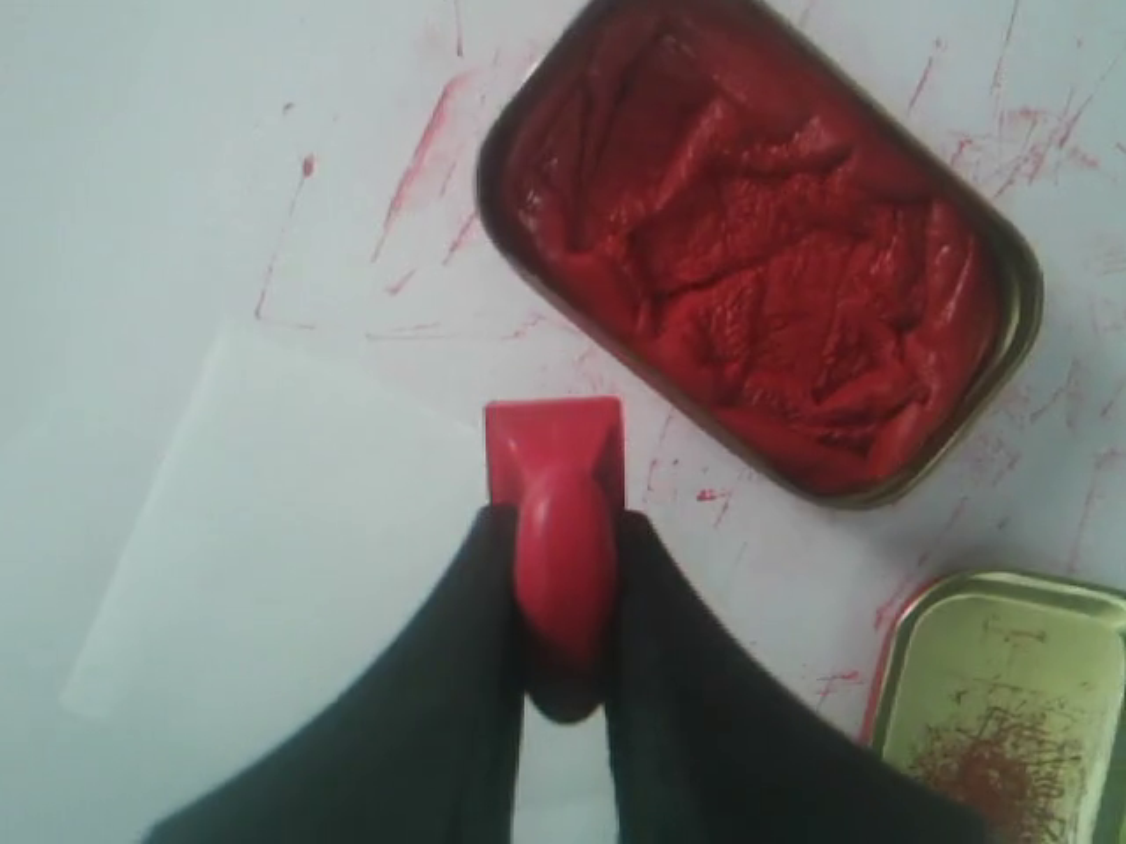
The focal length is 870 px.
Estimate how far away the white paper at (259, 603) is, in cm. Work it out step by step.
Real size ≈ 10.4 cm
Endpoints: (189, 745), (372, 379)
Apparent size = √((372 - 189)² + (745 - 379)²) = 409 px
Depth = focal length × real size / apparent size = 870 × 10.4 / 409 = 22.1 cm
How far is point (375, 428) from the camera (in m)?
0.224
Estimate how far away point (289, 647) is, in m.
0.223
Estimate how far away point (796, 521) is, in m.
0.231
